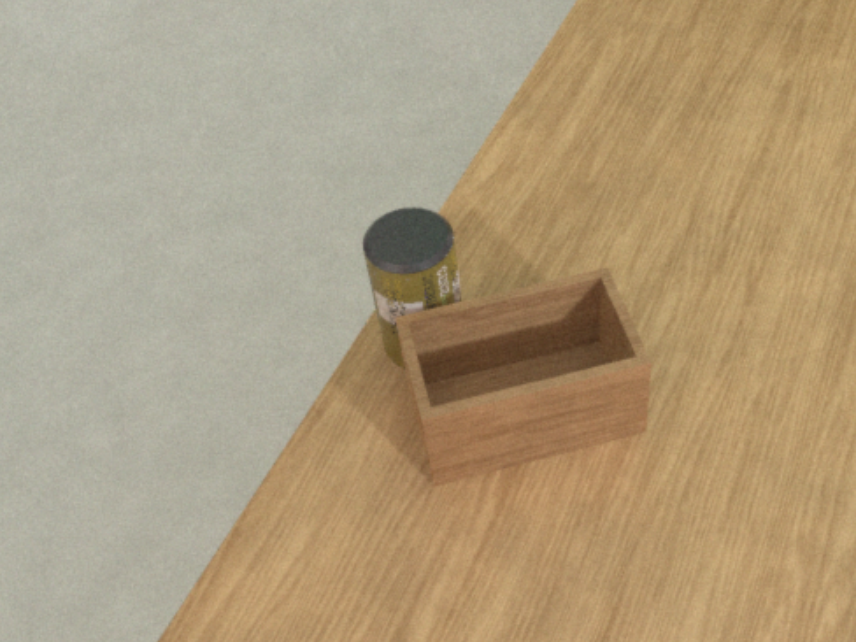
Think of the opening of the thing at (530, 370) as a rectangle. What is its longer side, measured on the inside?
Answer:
0.14 metres
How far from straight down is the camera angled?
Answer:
40 degrees
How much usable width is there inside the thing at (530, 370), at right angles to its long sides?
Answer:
0.08 metres
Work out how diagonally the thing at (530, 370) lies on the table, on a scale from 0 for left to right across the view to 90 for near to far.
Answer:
12 degrees
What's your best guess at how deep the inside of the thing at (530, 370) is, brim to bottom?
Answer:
0.08 metres
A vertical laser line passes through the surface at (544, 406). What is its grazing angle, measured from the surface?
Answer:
0 degrees
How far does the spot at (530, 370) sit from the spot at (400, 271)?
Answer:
0.14 metres
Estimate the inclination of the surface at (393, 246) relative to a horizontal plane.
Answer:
0 degrees
